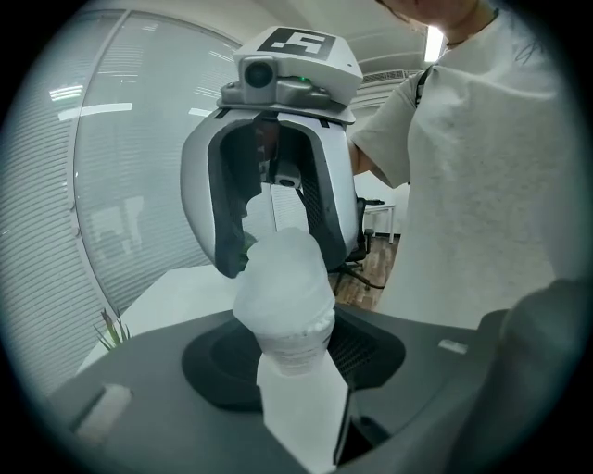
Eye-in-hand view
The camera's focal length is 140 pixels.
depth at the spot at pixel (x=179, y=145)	45.5 cm
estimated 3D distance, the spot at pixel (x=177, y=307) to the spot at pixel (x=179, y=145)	66.0 cm
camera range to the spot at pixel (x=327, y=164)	9.1 cm
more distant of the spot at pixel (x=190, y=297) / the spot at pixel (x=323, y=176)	the spot at pixel (x=190, y=297)
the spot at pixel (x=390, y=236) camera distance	269.9 cm
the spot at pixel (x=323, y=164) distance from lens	9.1 cm
